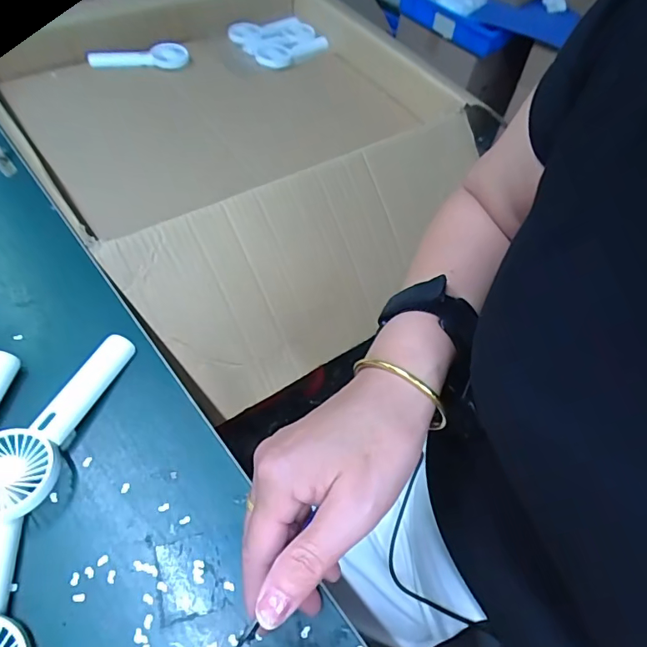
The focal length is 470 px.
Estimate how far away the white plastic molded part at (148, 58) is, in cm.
67.5
